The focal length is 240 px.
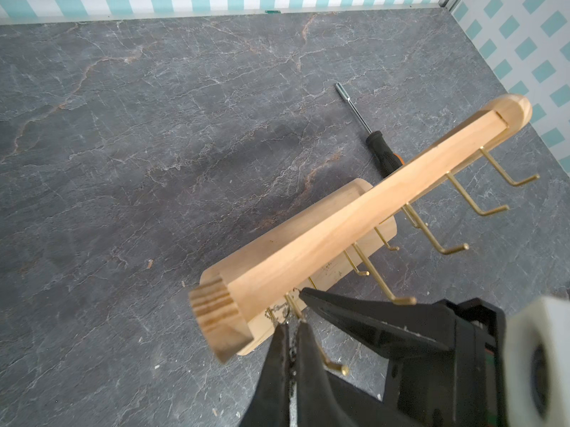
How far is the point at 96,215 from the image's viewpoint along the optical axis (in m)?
0.257

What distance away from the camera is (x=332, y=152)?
0.344 meters

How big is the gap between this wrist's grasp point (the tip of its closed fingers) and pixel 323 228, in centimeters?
4.5

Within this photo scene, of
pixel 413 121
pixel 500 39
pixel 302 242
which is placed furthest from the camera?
pixel 500 39

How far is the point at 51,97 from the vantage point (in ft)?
0.938

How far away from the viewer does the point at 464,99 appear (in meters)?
0.449

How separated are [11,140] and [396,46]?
1.959ft

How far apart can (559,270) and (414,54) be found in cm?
43.1

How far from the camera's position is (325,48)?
413 mm

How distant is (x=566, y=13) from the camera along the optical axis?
42.4cm

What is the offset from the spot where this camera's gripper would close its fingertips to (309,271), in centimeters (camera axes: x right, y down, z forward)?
(0.7, -2.5, 0.7)

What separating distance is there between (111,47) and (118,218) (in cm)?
23.1

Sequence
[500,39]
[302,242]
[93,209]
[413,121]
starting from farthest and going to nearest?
[500,39] > [413,121] > [93,209] > [302,242]

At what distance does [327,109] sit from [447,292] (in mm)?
296

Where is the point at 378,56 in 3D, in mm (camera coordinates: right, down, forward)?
(177, -277, 436)

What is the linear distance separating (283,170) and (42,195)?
0.257 meters

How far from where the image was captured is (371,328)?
14.0 cm

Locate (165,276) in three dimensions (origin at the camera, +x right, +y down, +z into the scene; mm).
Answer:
(-121, 60, 252)

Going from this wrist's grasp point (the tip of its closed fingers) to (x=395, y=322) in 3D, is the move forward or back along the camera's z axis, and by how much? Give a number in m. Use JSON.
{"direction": "forward", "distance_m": 0.029}

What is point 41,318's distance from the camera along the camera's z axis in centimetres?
22.2

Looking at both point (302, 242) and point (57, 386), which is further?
point (57, 386)

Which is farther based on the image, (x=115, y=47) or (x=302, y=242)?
(x=115, y=47)

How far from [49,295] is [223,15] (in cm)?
42.1

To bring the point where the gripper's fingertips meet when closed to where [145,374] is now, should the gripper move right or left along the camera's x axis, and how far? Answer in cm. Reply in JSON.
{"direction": "left", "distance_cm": 12.9}

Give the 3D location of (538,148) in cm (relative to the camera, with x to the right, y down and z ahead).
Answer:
(50.0, -12.0, 44.9)

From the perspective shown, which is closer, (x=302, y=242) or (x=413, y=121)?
(x=302, y=242)

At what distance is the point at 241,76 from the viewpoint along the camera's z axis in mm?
355
